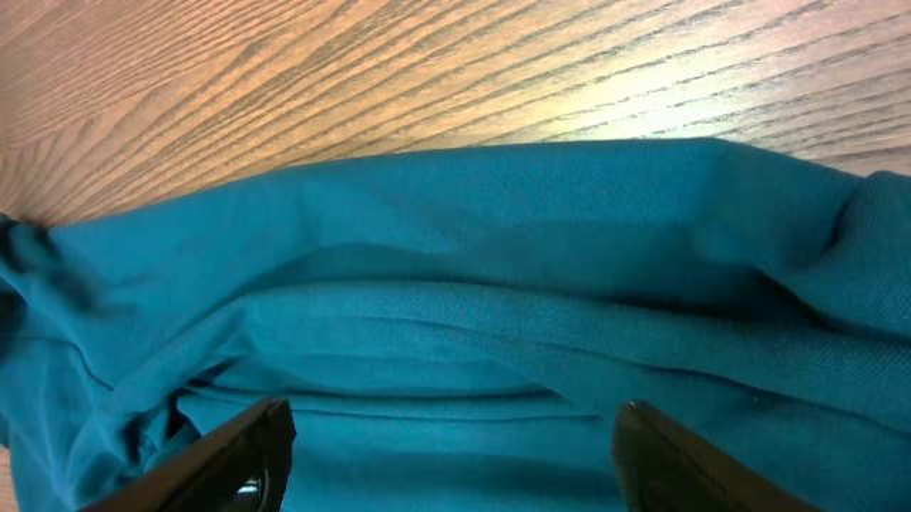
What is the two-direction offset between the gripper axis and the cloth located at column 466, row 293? 0.6cm right and 2.3cm down.
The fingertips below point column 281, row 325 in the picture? Yes.
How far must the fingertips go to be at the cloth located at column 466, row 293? ~9.8cm.
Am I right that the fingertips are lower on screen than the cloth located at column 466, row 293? Yes.
